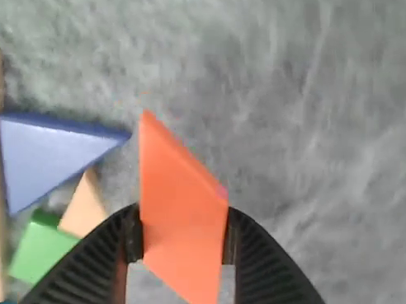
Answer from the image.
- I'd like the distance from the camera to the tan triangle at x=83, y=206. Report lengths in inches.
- Somewhere near 6.0 inches.
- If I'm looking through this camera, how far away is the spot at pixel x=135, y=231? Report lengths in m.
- Roughly 0.116 meters from the viewpoint.
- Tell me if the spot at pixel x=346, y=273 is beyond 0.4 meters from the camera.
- no
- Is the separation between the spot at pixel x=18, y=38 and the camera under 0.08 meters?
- no
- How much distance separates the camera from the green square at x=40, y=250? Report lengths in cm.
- 16.3 centimeters from the camera.
